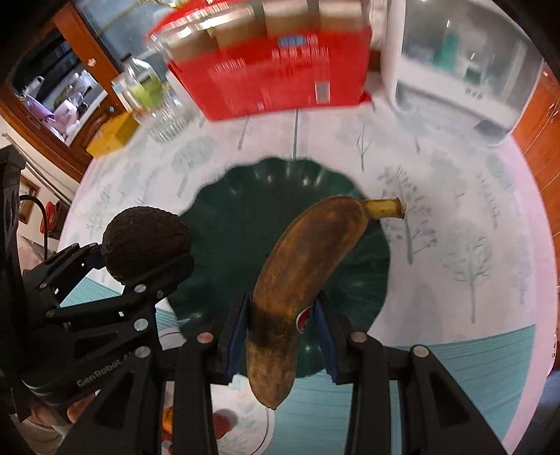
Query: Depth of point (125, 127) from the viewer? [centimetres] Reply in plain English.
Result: Roughly 37.7 cm from the viewpoint.
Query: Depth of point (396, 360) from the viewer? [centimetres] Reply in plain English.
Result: Roughly 6.3 cm from the viewpoint.
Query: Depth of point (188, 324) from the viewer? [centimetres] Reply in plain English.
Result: Roughly 20.1 cm from the viewpoint.
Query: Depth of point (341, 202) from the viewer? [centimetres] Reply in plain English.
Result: Roughly 10.2 cm from the viewpoint.
